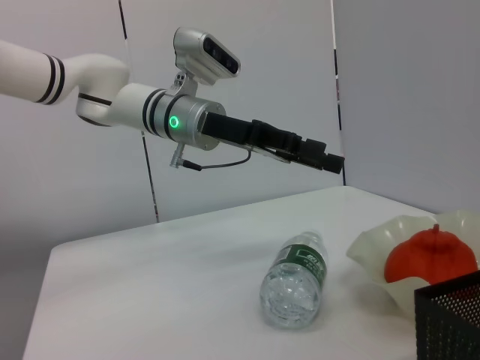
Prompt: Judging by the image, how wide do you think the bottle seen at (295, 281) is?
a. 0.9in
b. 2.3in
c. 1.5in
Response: b

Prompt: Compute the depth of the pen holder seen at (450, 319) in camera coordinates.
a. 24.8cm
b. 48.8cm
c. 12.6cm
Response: a

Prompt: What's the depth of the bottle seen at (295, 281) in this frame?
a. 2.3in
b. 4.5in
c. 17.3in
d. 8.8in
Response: c

